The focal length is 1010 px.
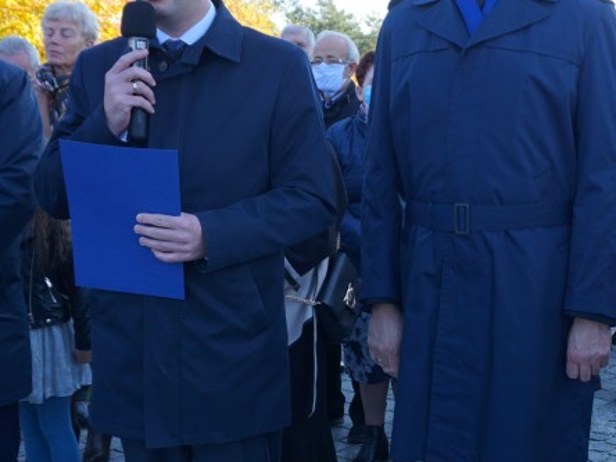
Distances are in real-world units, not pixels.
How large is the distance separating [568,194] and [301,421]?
2.09 metres

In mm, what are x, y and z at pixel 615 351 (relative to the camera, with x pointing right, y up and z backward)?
(2557, -1009, -8170)

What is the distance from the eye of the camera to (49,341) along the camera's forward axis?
188 inches

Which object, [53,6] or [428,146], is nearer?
[428,146]

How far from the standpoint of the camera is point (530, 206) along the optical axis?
297 cm

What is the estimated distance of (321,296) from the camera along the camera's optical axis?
4.66 metres

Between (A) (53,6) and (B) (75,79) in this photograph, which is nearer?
(B) (75,79)

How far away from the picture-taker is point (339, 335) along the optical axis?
4.68 m

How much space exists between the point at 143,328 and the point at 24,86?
1160 millimetres

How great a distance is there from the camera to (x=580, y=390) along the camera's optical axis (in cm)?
303

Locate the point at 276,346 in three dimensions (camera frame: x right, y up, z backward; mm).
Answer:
(-90, -359, -3217)

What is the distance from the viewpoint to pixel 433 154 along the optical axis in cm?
307

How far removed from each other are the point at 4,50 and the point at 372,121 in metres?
3.49

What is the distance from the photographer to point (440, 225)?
3.07 metres

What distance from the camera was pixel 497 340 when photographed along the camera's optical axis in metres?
2.97

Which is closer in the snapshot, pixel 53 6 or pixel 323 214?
pixel 323 214

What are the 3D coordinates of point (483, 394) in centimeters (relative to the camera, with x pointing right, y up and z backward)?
(53, -49, -300)

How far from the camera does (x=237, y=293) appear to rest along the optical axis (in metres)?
3.12

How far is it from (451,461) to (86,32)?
379cm

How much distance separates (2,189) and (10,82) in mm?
420

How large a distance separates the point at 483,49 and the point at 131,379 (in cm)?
145
